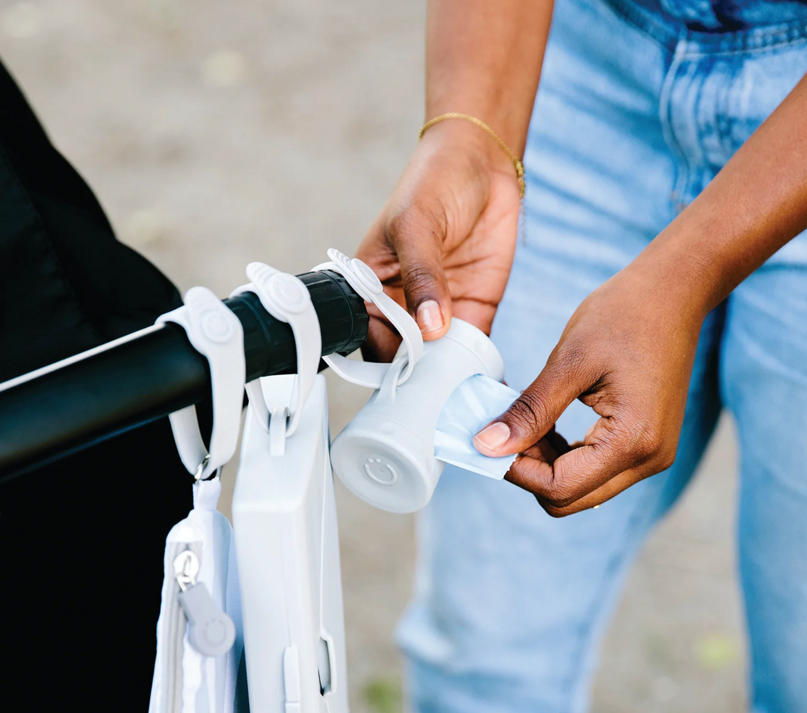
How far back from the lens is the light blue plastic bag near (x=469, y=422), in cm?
Close to 56.2 centimeters.
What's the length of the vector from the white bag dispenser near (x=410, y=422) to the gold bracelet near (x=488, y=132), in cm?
My estimate is 22.4 centimeters.
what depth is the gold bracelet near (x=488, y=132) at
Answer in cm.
The depth is 69.0 centimeters.
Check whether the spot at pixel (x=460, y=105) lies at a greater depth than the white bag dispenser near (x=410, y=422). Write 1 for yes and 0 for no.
1
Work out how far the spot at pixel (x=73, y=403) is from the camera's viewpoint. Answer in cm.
Estimated at 41.3 centimeters.
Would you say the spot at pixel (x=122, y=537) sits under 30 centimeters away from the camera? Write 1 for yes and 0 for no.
0
